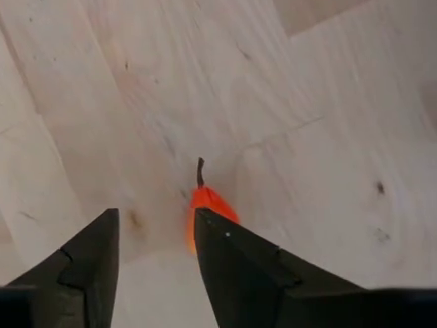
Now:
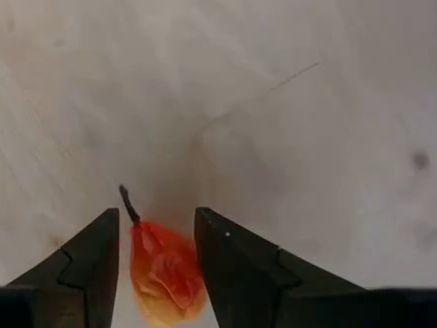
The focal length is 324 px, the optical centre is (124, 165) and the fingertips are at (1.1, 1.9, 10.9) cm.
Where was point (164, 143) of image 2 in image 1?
[218, 156]
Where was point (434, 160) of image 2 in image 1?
[388, 187]
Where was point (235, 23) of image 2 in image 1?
[272, 86]
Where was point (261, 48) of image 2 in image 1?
[287, 104]
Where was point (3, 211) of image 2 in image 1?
[99, 189]
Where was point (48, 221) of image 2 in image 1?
[130, 200]
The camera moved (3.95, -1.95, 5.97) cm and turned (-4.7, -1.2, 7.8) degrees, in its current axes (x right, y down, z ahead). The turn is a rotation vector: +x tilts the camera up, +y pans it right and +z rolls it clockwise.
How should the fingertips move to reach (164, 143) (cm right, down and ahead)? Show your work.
Match in image 1: (218, 156)
Lens distortion: small
With the camera's turn undone = (218, 156) rotated by (4.7, 1.2, -7.8) degrees = (222, 116)
Shift in x = 222 − 164 = 58 px
Pixels from centre = 222 − 124 = 98 px
Depth = (focal length × move right − pixels from centre × move ahead) ÷ shift = (324 × 3.95 − 98 × 5.97) ÷ 58 = (1279.8 − 585.06) ÷ 58 = 694.74 ÷ 58 = 12.0 cm
Right of the camera = (x − centre x) × depth ÷ focal length = (164 − 124) × 12.0 ÷ 324 = 1.5 cm
Down from the camera = (y − centre y) × depth ÷ focal length = (143 − 165) × 12.0 ÷ 324 = -0.8 cm
From the fingertips = (right, down, depth) − fingertips = (1.5, -0.8, 12.0) − (1.1, 1.9, 10.9) = (0.4, -2.7, 1.1) cm
If I closed now, would that point be between the fingertips? no
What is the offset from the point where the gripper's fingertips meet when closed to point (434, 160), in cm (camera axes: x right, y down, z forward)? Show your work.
Match in image 1: (388, 187)
Lens distortion: small
With the camera's turn undone = (388, 187) rotated by (4.7, 1.2, -7.8) degrees = (399, 123)
Shift in y = 123 − 160 = -37 px
Pixels from centre = 123 − 165 = -42 px
Depth = (focal length × move down − pixels from centre × move ahead) ÷ shift = (324 × (-1.95) − (-42) × 5.97) ÷ (-37) = (-631.8 − (-250.74)) ÷ (-37) = -381.06 ÷ (-37) = 10.3 cm
Right of the camera ≈ 10.0 cm
Down from the camera ≈ -0.1 cm
From the fingertips = (right, down, depth) − fingertips = (10.0, -0.1, 10.3) − (1.1, 1.9, 10.9) = (8.9, -2.0, -0.6) cm
If I closed now, would that point be between the fingertips? no
